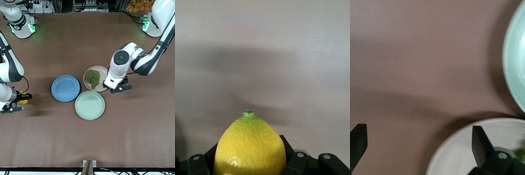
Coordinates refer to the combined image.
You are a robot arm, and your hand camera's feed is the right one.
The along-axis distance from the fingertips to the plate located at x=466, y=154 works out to 7 cm.
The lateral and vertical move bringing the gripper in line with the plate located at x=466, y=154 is 6 cm right and 6 cm down.
